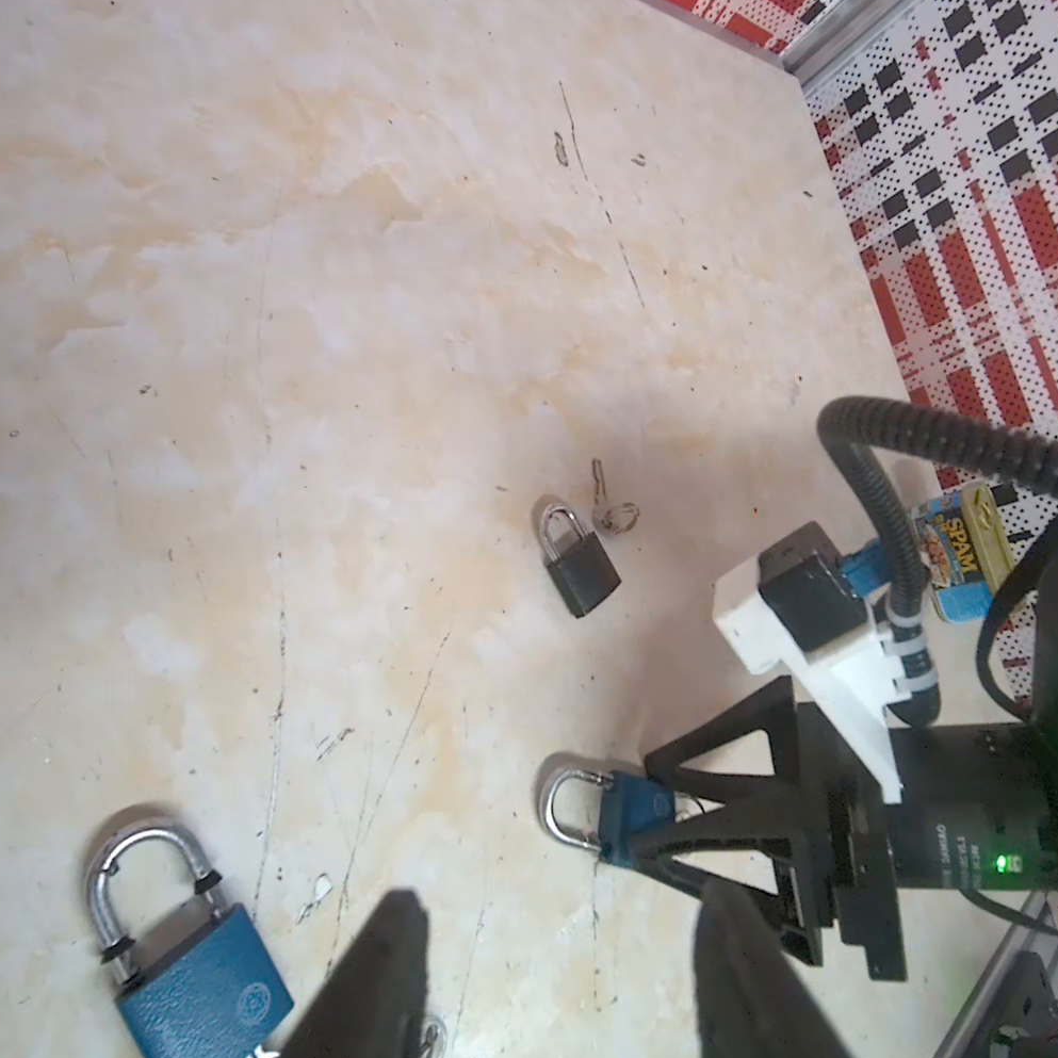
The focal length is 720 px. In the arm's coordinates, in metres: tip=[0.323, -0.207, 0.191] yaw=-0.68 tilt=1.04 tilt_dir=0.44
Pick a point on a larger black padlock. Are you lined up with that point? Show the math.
Larger black padlock: at (579, 574)
Spot straight below the gripper: (212, 902)
Error right in the image: about 0.138 m
Error up in the image: about 0.127 m
Image right, in the arm's axes = (cos(yaw), sin(yaw)) = (cos(-0.68), sin(-0.68)) = (0.778, -0.629)
Image up, in the arm's axes = (-sin(yaw), cos(yaw)) = (0.629, 0.778)
Move = error right * image right + error up * image up = 0.138 * (0.778, -0.629) + 0.127 * (0.629, 0.778) = (0.187, 0.012) m
New position = tip + move = (0.323, -0.207) + (0.187, 0.012) = (0.510, -0.195) m
Distance to move = sqrt(0.187^2 + 0.012^2) = 0.187 m
Lined up (within 0.02 m)? 0.187 >= 0.02, so no
